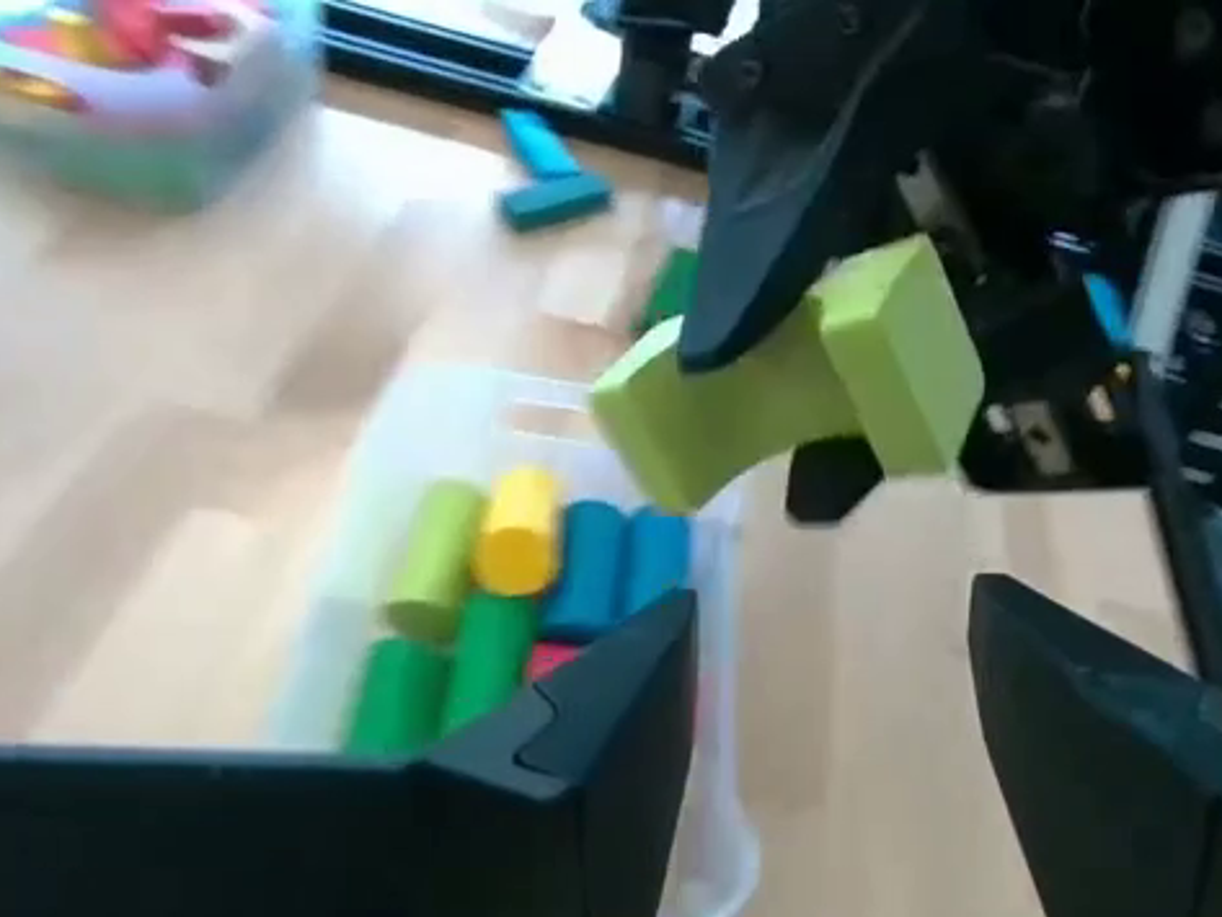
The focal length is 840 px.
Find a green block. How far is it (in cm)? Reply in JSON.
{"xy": [404, 670], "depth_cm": 29.4}
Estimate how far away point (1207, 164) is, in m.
0.170
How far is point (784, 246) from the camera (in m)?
0.138
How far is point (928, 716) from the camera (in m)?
0.364
